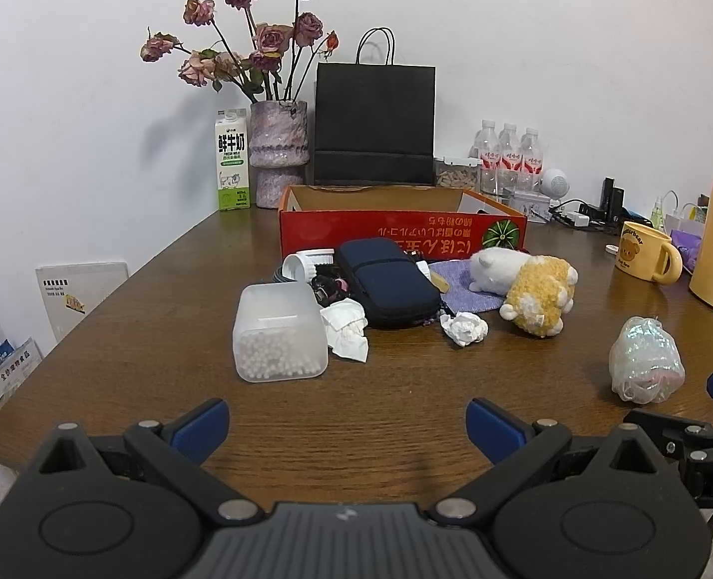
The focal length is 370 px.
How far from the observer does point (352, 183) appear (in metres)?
0.786

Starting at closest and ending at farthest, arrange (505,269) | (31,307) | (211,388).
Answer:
(211,388), (505,269), (31,307)

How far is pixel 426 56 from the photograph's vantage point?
77.2 cm

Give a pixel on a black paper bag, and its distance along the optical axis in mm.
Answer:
[374, 125], 741 mm

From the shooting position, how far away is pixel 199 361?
27.4 centimetres

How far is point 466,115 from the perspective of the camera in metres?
0.831

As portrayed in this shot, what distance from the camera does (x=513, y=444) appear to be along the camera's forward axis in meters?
0.101

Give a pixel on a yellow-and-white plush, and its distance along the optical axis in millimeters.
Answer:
[541, 295], 299 millimeters

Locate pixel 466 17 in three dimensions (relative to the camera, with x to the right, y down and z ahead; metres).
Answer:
(0.279, -0.688, 0.725)

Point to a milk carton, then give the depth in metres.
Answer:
(232, 162), 0.773 metres

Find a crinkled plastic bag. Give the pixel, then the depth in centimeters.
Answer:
(646,362), 20.3 centimeters

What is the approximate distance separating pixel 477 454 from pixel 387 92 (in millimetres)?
732

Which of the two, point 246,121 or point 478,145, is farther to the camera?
point 478,145

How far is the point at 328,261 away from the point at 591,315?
0.305 metres

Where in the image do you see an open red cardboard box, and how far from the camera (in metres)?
(402, 227), 0.453 metres

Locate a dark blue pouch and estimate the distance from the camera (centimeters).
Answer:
(387, 282), 33.9 centimeters

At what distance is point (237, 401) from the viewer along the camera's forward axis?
0.234 meters

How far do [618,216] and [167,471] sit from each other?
1.155 metres

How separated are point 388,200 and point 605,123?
75.1cm

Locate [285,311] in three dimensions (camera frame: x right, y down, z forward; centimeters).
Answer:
(-5.1, 1.5, 26.4)

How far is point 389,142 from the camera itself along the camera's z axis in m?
0.754

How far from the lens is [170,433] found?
0.096 metres

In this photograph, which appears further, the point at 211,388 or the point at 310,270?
the point at 310,270
